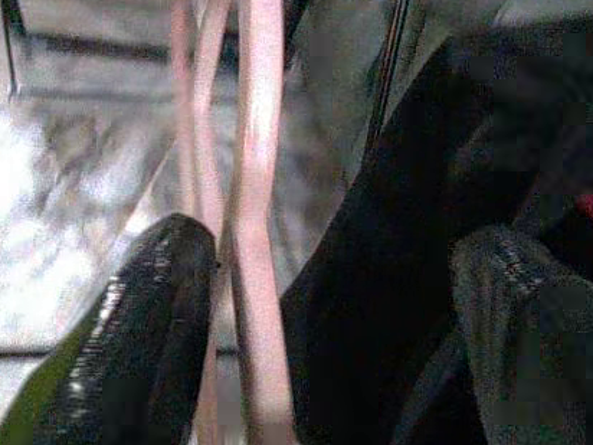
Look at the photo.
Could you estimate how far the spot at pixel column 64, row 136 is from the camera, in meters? 1.097 m
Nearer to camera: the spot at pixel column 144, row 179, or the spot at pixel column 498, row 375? the spot at pixel column 498, row 375
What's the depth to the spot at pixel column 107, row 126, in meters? 1.134 m
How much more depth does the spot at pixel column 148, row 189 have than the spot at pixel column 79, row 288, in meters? 0.153 m
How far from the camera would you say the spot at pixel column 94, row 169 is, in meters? 1.053 m
